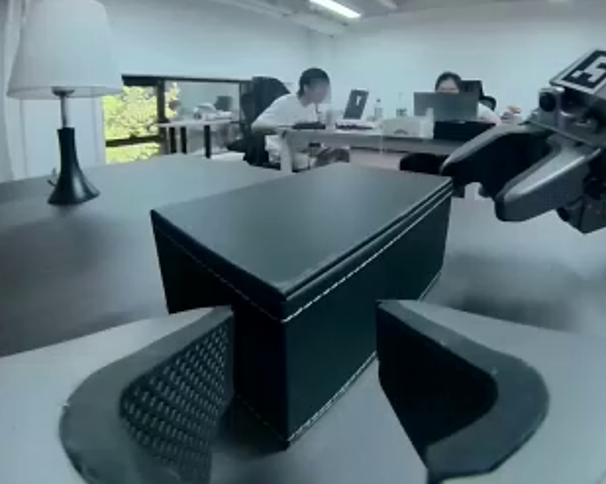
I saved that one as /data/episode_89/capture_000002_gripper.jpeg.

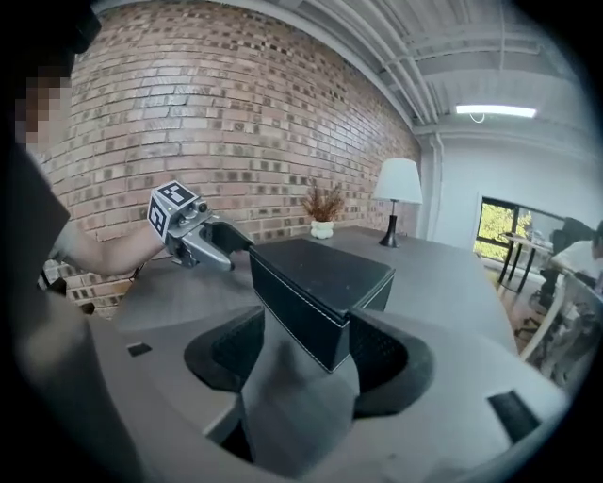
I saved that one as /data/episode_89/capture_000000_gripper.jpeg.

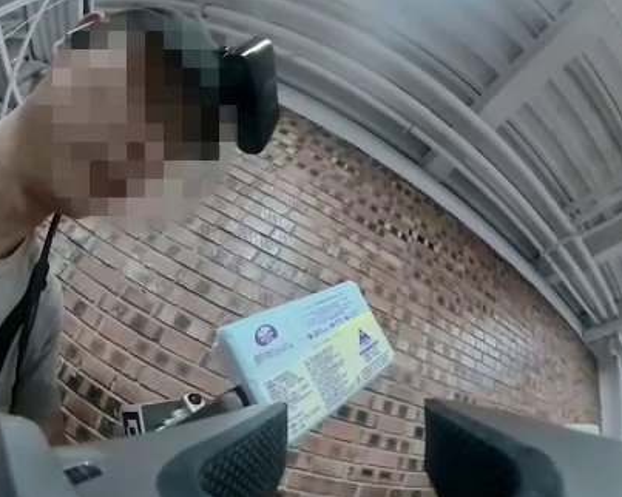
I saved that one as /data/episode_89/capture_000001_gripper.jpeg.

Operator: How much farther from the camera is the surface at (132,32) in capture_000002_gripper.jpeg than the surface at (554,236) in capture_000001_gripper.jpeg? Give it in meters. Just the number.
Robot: 1.37
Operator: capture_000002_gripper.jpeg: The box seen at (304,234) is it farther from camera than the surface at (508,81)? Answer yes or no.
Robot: No
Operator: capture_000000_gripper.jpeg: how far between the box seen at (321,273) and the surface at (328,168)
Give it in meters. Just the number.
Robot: 0.92
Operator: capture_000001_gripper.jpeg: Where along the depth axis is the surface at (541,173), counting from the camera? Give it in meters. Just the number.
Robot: 1.34
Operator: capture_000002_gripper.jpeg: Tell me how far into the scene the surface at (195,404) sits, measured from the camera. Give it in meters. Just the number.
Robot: 0.09
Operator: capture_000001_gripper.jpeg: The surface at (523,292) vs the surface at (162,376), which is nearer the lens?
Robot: surface at (162,376)
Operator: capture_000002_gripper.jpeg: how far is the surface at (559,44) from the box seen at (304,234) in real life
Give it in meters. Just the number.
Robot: 4.94
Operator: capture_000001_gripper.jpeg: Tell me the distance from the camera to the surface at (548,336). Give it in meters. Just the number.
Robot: 1.19
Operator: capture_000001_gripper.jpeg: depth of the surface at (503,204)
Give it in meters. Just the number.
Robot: 1.32
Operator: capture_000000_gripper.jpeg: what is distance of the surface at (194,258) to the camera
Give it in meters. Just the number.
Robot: 0.20
